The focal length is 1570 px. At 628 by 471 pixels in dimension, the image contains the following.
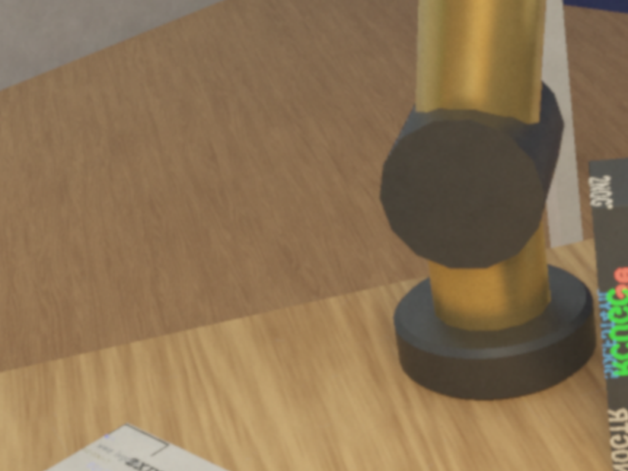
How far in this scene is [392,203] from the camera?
34.83 inches

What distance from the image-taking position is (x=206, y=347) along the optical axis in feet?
3.382

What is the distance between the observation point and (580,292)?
0.949m

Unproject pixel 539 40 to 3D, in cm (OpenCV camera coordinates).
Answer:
(12.4, -10.8, 86.4)

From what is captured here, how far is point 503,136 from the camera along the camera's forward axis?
2.787 ft

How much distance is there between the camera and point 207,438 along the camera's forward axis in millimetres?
929

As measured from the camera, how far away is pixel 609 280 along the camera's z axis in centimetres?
78.0

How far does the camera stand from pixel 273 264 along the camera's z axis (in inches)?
113.86

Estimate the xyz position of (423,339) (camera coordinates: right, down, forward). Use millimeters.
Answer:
(64, 61, 926)

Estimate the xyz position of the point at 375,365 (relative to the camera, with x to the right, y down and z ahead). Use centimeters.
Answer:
(3.8, 8.1, 97.7)

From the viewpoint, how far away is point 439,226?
2.900ft

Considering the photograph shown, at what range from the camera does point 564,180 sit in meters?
2.583
